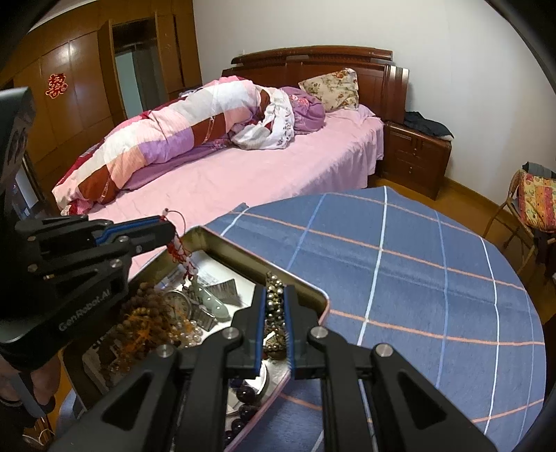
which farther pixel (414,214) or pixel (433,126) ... Pixel (433,126)
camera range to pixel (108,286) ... 7.5 centimeters
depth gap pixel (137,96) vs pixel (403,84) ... 130.7 centimeters
